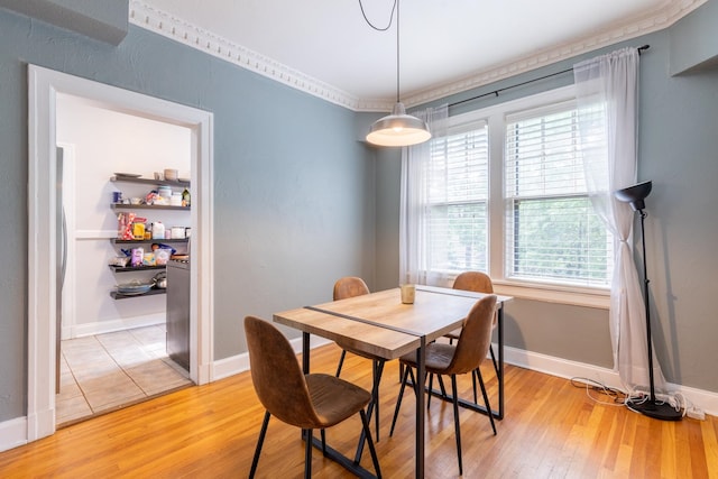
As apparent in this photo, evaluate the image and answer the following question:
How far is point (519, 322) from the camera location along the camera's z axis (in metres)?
3.08

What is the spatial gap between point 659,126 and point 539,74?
40.2 inches

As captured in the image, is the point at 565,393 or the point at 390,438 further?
the point at 565,393

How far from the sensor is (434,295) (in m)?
2.41

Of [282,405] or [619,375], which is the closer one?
[282,405]

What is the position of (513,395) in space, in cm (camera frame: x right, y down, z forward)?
(117, 118, 254)

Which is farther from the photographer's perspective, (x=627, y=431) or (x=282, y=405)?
(x=627, y=431)

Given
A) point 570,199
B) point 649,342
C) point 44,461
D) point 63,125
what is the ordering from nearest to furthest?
point 44,461, point 649,342, point 570,199, point 63,125

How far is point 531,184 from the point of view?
303 cm

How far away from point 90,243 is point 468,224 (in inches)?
175

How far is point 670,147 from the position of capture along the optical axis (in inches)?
93.2

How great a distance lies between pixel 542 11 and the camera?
2.37 m

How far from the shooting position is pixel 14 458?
182 centimetres

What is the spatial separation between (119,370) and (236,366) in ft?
3.42

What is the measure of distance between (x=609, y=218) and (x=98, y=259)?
5.35m

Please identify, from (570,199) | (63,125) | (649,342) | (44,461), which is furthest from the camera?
(63,125)

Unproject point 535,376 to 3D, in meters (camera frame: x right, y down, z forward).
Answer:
(1.51, 1.17, 2.87)

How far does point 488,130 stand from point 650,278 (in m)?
1.79

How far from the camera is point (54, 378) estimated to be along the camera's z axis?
2.03 metres

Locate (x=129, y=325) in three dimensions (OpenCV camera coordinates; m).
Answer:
(-2.94, 1.11, 4.30)

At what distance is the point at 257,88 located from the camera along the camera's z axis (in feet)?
10.00

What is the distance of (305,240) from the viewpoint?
139 inches

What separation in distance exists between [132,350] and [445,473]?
331 cm
